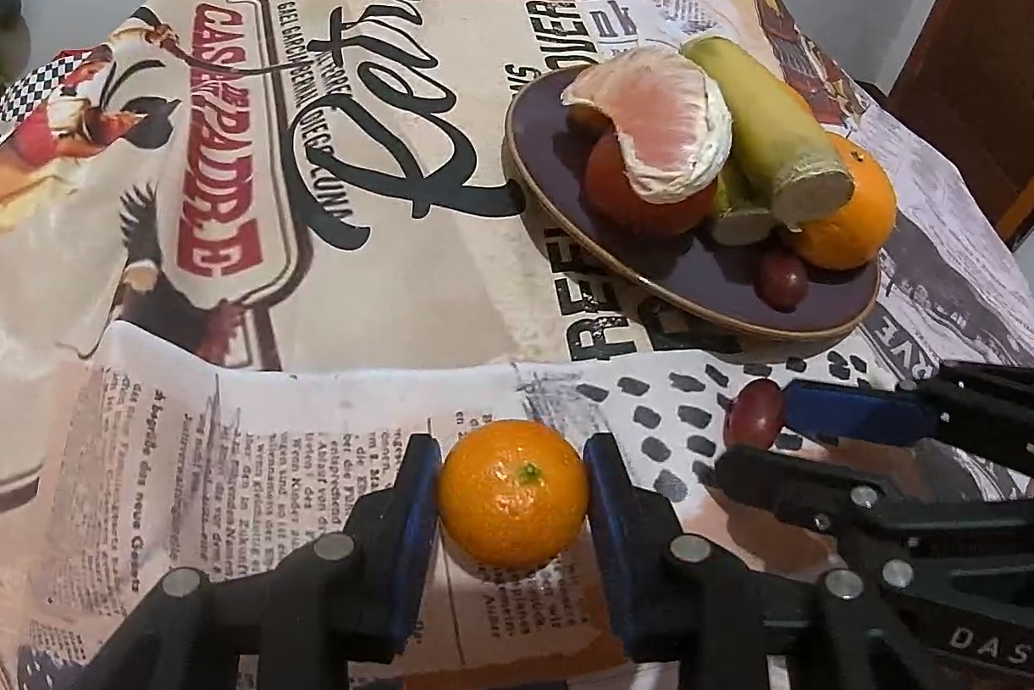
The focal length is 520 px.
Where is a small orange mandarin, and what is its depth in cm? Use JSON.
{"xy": [511, 483], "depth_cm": 10.1}
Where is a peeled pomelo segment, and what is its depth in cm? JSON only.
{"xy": [671, 116], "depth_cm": 15.2}
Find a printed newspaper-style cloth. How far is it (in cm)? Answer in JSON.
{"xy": [267, 177], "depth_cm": 20.6}
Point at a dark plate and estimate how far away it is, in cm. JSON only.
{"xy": [705, 277], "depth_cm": 19.9}
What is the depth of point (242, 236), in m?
0.19
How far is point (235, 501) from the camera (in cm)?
12.7
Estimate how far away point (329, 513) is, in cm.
13.3
